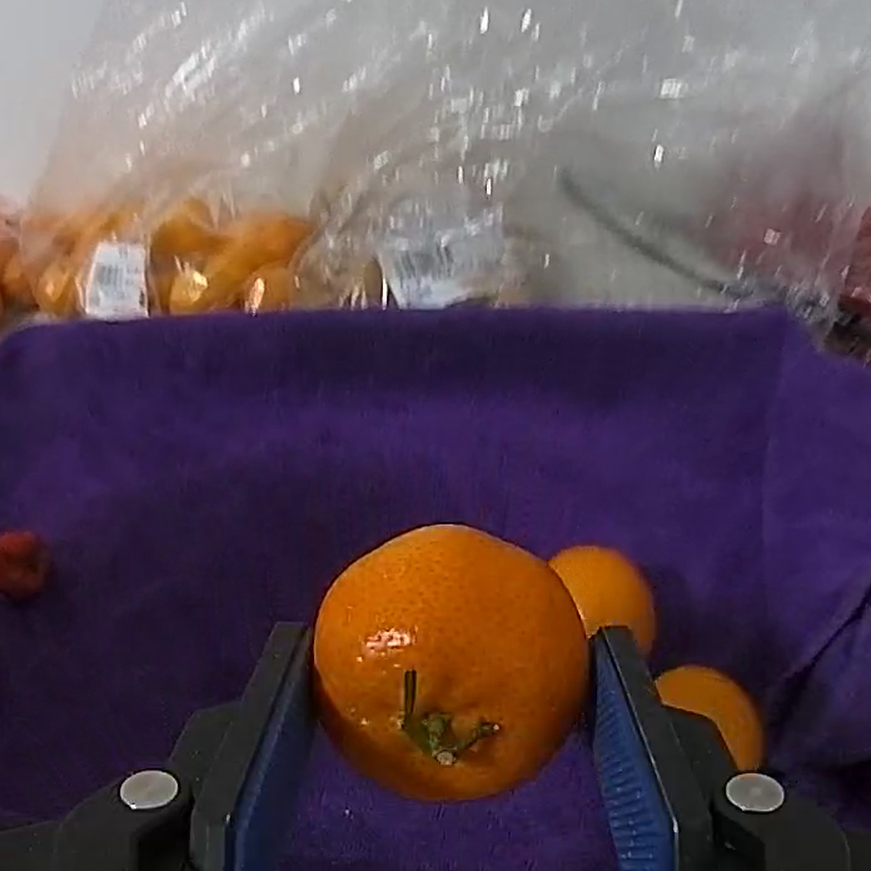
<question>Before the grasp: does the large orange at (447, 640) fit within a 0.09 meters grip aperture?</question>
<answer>Yes</answer>
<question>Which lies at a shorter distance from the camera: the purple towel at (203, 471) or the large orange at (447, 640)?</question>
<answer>The large orange</answer>
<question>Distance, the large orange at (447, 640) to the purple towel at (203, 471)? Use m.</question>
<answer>~0.195 meters</answer>
